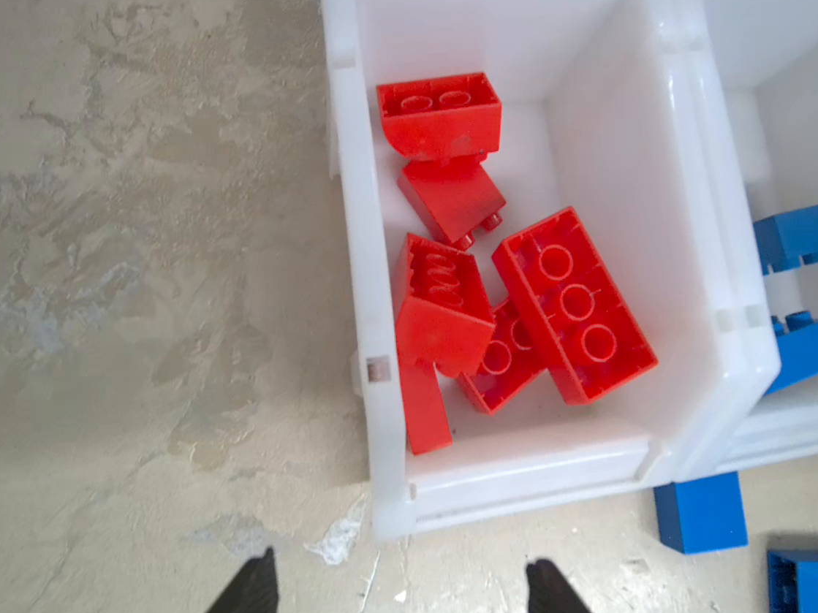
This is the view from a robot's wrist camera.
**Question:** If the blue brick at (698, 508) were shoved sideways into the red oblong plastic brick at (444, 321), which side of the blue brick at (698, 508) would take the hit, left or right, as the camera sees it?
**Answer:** left

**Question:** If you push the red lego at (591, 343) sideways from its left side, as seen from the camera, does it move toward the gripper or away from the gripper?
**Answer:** away from the gripper

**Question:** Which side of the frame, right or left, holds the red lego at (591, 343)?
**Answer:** right

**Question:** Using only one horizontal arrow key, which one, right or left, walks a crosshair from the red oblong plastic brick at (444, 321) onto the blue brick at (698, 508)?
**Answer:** right

